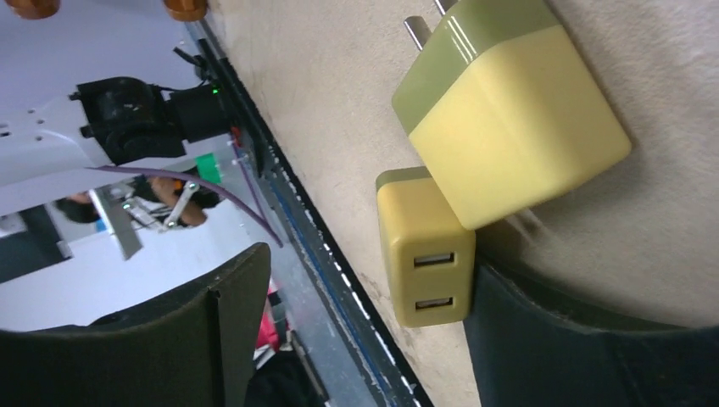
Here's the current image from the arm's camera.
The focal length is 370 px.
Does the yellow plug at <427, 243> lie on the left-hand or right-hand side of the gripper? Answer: Right
